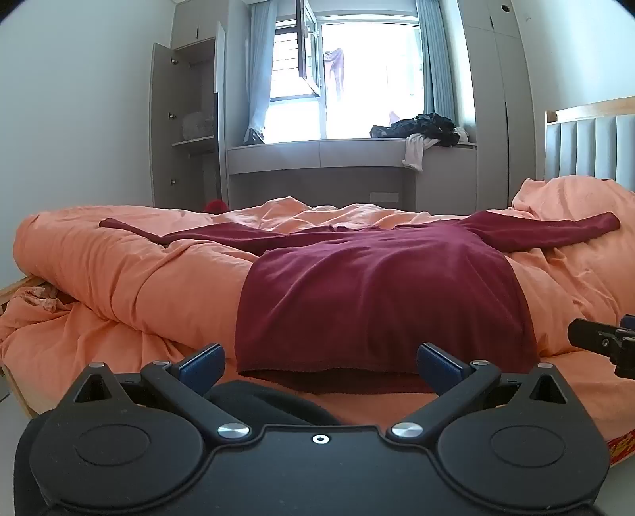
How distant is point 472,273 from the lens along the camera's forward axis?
37.2cm

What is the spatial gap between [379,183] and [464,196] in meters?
0.785

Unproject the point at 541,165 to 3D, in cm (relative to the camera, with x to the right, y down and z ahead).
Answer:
(162.9, -81.5, 165.4)

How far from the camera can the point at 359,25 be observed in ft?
6.935

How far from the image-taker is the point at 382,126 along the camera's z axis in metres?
1.952

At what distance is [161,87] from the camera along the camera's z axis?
68.22 inches

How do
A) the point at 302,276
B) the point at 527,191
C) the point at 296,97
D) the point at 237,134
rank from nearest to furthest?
1. the point at 302,276
2. the point at 527,191
3. the point at 237,134
4. the point at 296,97

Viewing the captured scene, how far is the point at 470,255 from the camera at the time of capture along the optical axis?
409mm

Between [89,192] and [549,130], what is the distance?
2.719m

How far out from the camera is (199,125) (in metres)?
2.066

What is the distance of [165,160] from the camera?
1.971 metres

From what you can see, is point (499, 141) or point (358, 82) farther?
point (358, 82)

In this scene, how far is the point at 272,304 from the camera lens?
0.315 meters

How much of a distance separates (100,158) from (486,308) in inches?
79.12

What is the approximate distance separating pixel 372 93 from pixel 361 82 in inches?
6.40

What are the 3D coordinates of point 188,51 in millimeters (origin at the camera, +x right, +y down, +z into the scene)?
(-1126, -1884, 1770)

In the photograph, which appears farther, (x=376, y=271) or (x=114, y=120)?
(x=114, y=120)
